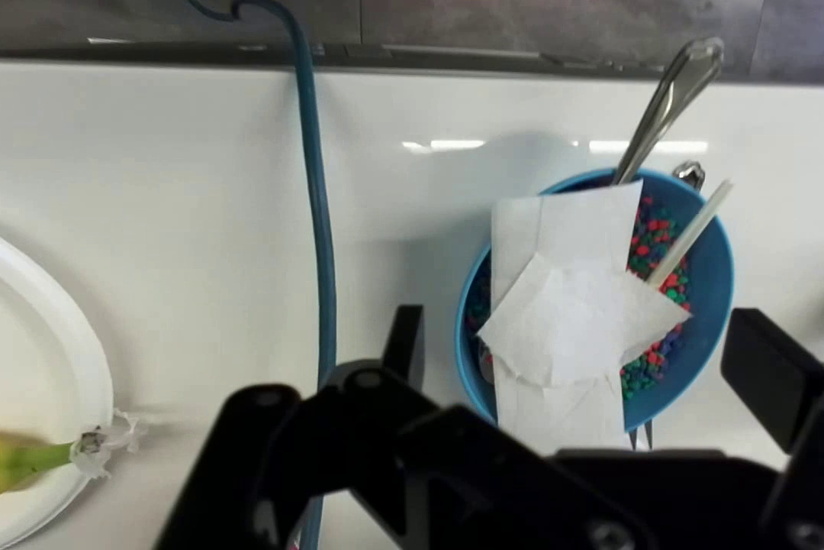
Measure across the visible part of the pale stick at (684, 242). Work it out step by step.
True span ≈ 7.7 cm
Edges: (652, 286), (730, 180)
Span in the image = √((730 − 652)² + (286 − 180)²) = 132 px
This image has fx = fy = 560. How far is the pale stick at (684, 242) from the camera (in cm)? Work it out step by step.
Depth = focal length × true span / span in the image = 560 × 7.7 / 132 = 32.7 cm
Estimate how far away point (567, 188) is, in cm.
28.8
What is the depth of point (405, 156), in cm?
31.7
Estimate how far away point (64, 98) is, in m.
0.262
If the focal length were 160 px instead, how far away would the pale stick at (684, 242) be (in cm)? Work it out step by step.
Depth = focal length × true span / span in the image = 160 × 7.7 / 132 = 9.3 cm
